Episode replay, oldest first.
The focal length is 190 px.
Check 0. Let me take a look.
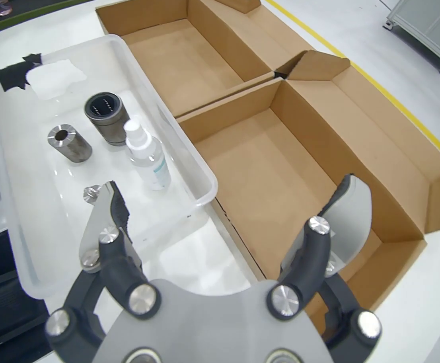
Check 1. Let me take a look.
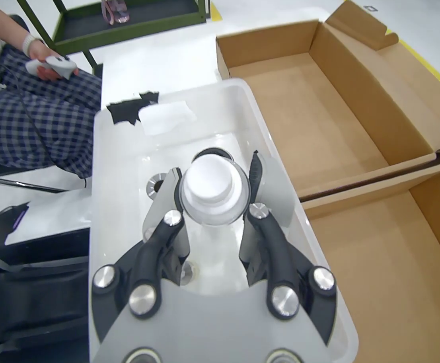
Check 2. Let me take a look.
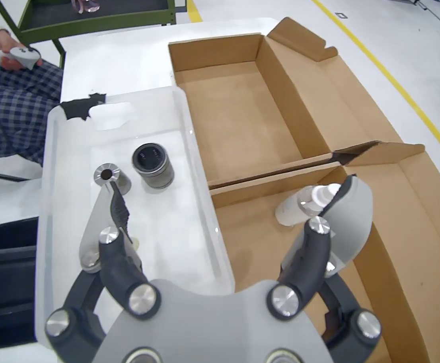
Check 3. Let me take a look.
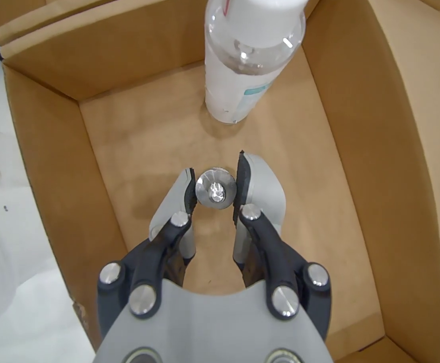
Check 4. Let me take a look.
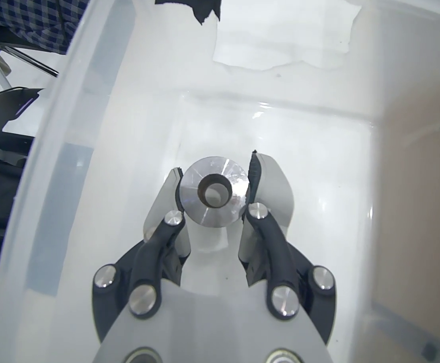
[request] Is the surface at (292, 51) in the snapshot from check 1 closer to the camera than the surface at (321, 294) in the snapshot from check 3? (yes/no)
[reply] No.
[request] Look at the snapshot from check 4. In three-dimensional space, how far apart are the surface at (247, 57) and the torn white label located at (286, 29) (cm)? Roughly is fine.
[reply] 3
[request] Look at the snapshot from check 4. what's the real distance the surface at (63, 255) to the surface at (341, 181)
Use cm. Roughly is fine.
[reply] 23
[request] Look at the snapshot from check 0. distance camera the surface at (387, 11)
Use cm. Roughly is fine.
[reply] 224
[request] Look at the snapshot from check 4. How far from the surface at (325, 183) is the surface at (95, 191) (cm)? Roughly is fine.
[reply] 19
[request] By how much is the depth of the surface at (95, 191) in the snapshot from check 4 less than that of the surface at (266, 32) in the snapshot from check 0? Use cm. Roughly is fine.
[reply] 34
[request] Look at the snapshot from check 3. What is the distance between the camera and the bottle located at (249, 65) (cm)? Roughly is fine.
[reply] 7
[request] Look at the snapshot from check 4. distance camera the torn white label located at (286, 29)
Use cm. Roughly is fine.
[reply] 9
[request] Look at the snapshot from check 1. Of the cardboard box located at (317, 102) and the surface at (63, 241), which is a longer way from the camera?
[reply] surface at (63, 241)
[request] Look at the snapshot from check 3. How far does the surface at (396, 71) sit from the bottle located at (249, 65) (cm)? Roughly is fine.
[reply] 10
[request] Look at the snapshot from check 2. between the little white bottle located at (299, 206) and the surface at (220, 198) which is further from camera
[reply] surface at (220, 198)
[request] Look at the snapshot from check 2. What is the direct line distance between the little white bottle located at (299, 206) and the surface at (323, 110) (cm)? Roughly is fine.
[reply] 22
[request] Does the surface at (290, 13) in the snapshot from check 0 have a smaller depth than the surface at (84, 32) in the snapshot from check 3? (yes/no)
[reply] No.
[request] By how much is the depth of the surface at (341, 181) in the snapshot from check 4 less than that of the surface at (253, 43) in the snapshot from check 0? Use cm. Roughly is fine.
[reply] 20
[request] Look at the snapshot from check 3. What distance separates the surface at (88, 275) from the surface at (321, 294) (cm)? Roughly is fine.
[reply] 13
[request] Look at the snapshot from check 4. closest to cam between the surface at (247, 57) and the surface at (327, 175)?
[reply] surface at (247, 57)
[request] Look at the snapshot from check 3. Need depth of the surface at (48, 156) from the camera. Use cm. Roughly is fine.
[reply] 11
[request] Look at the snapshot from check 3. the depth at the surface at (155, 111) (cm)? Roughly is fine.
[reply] 16
